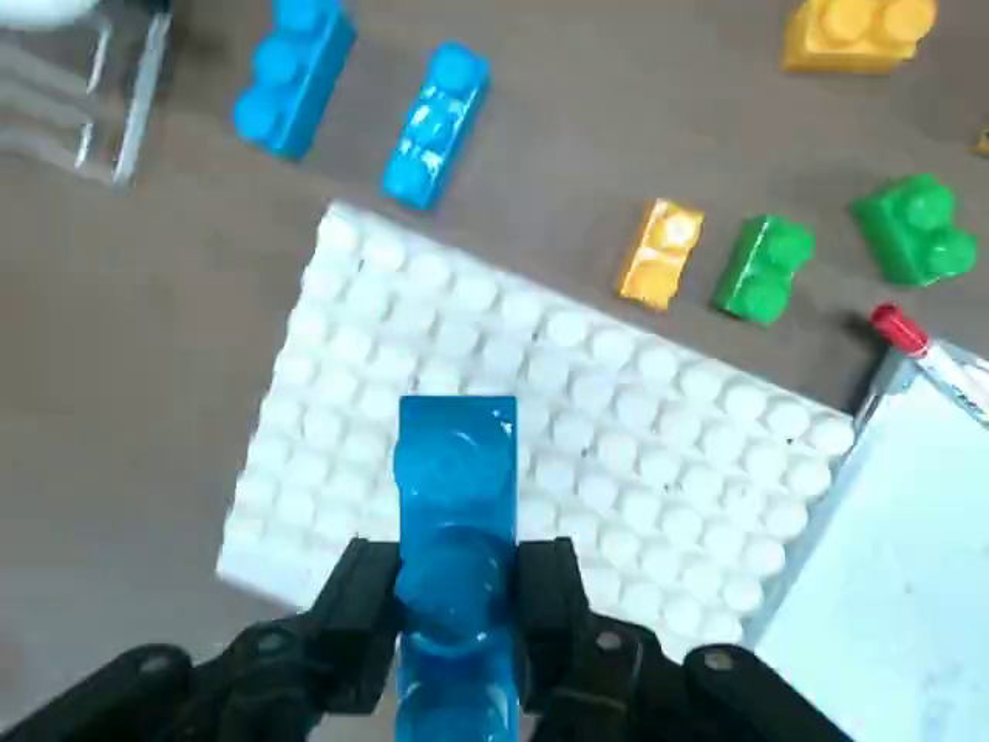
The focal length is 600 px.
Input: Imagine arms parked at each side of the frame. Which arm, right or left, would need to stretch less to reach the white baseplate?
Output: right
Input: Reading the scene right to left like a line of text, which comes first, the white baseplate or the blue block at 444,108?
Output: the white baseplate
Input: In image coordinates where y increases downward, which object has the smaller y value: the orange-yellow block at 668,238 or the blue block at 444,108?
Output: the blue block
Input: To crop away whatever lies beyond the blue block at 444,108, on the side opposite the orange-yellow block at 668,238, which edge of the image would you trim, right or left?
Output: left
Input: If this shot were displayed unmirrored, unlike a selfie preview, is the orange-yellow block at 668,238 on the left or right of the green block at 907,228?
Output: left
